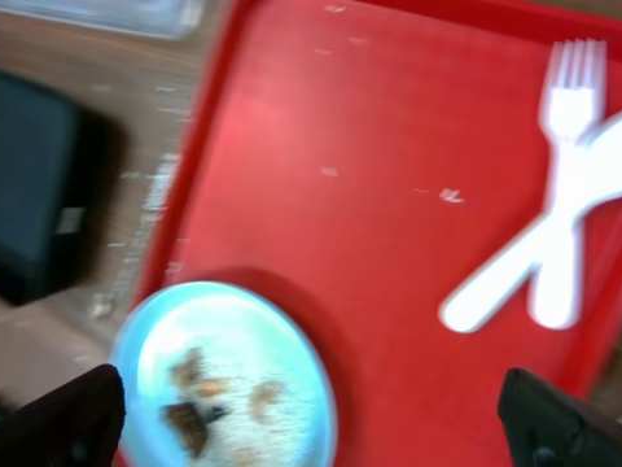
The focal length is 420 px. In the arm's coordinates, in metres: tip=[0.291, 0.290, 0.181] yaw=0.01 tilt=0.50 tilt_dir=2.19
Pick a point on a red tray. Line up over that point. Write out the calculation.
Red tray: pixel (371, 101)
Going straight down, the gripper lands at: (399, 280)
Gap right in the image ≈ -0.020 m
Gap up in the image ≈ 0.117 m
Image right, in the arm's axes = (cos(yaw), sin(yaw)) = (cos(0.01), sin(0.01)) = (1.000, 0.010)
Image up, in the arm's axes = (-sin(yaw), cos(yaw)) = (-0.010, 1.000)
Move = gap right × image right + gap up × image up = -0.020 × (1.000, 0.010) + 0.117 × (-0.010, 1.000) = (-0.021, 0.117) m
Goal = tip + move = (0.291, 0.290) + (-0.021, 0.117) = (0.270, 0.407) m
Distance to move = √((-0.021)² + 0.117²) = 0.119 m
Lined up before the move (within 0.02 m)? 0.119 ≥ 0.02, so no
